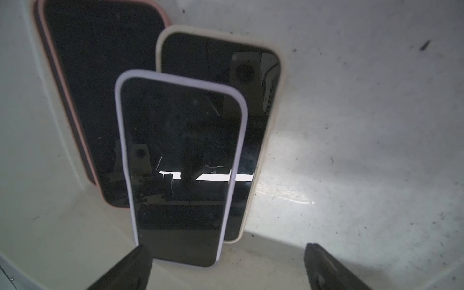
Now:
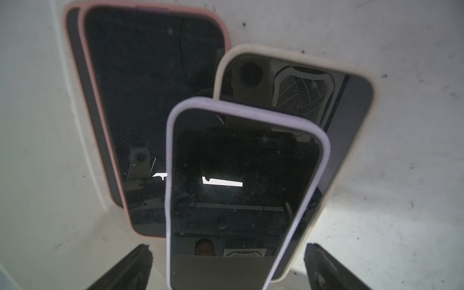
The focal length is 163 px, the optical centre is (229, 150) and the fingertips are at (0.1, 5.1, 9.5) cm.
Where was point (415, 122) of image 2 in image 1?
[321, 89]
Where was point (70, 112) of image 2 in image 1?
[43, 95]
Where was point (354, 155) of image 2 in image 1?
[282, 121]
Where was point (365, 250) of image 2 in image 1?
[304, 206]
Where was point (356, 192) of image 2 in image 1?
[289, 153]
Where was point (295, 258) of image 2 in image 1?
[246, 218]
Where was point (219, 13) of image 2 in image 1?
[162, 2]
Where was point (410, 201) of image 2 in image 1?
[330, 158]
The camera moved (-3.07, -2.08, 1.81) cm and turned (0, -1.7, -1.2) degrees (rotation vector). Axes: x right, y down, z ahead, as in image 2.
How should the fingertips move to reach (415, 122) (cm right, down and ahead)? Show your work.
Match in image 1: (321, 89)
Lens distortion: small
Without the rotation = (321, 89) rotated by (0, 1.7, 1.2) degrees = (329, 90)
Shift in x = 329 - 415 = -86 px
Pixels from centre = 329 - 229 = 100 px
Depth = (focal length * move right - pixels from centre * move ahead) / shift = (163 * (-3.07) - 100 * 1.81) / (-86) = (-500.41 - 181) / (-86) = -681.41 / (-86) = 7.9 cm
Right of the camera = (x - centre x) * depth / focal length = (415 - 229) * 7.9 / 163 = 9.0 cm
Down from the camera = (y - centre y) * depth / focal length = (122 - 150) * 7.9 / 163 = -1.4 cm
From the fingertips = (right, down, depth) - fingertips = (9.0, -1.4, 7.9) - (0.1, 5.1, 9.5) = (8.9, -6.5, -1.6) cm
Between the fingers? no
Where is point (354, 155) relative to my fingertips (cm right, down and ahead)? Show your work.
Match in image 1: (282, 121)
Lens distortion: small
Without the rotation = (282, 121) rotated by (0, 1.7, 1.2) degrees = (288, 122)
Shift in x = 288 - 354 = -66 px
Pixels from centre = 288 - 229 = 59 px
Depth = (focal length * move right - pixels from centre * move ahead) / shift = (163 * (-3.07) - 59 * 1.81) / (-66) = (-500.41 - 106.79) / (-66) = -607.2 / (-66) = 9.2 cm
Right of the camera = (x - centre x) * depth / focal length = (354 - 229) * 9.2 / 163 = 7.1 cm
Down from the camera = (y - centre y) * depth / focal length = (155 - 150) * 9.2 / 163 = 0.3 cm
From the fingertips = (right, down, depth) - fingertips = (7.1, 0.3, 9.2) - (0.1, 5.1, 9.5) = (7.0, -4.8, -0.3) cm
Between the fingers? no
